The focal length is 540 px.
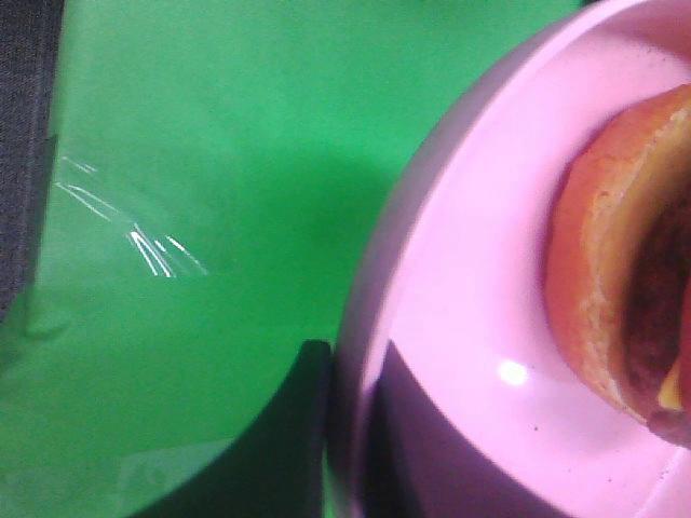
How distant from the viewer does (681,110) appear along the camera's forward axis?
0.430 feet

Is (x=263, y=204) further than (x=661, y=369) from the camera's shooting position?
Yes

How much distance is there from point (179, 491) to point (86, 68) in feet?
0.66

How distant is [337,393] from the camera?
0.319 feet

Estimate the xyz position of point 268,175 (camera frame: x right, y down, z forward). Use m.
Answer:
(-0.039, -0.031, 0.270)

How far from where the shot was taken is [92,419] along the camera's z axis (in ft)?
0.78

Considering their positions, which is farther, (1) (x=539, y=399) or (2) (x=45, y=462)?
(2) (x=45, y=462)

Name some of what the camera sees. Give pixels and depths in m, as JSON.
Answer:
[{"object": "plate", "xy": [454, 325], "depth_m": 0.131}]

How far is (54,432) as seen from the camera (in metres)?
0.23

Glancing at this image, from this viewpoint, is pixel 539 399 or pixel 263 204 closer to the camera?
pixel 539 399

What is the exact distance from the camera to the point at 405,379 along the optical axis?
0.10 metres

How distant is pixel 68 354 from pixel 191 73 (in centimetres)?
13.1

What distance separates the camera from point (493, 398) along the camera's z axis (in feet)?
0.47

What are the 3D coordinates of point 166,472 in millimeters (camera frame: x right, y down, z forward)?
(-84, 110, 257)

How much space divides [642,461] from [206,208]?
0.648ft

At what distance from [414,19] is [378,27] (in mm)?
28

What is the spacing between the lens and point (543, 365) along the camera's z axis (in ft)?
0.50

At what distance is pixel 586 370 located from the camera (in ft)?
0.47
